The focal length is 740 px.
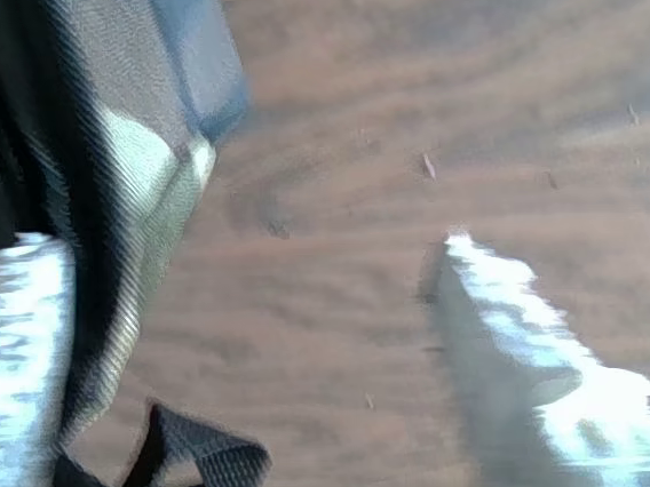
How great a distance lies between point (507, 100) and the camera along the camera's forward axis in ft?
0.94

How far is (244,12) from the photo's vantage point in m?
0.26

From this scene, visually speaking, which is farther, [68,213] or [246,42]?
[246,42]

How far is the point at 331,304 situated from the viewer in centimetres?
30.5

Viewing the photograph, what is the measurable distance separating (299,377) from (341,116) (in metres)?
0.11

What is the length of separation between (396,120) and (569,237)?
0.280 feet

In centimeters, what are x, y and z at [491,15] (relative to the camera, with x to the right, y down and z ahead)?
(5.5, -7.8, 27.6)

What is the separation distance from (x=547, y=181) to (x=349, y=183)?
0.07 m

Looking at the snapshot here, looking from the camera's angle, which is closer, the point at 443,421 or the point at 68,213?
the point at 68,213

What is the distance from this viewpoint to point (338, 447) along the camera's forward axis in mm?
331

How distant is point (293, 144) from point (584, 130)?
0.11 m

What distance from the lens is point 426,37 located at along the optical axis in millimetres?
275

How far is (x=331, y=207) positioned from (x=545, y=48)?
0.302 ft

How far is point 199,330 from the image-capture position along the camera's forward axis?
300 mm

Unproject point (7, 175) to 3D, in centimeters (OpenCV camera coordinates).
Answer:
(-5.7, -1.3, 12.7)

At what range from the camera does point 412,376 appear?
0.32 meters

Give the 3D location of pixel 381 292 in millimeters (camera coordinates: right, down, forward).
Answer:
(22, 20, 307)

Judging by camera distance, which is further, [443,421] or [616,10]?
[443,421]

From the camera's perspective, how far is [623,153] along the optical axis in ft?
0.99

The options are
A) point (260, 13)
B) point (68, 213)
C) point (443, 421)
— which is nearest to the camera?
point (68, 213)

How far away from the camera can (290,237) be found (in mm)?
292

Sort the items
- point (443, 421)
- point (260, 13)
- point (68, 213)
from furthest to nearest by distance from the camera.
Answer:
point (443, 421), point (260, 13), point (68, 213)

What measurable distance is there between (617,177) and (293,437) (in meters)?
0.17
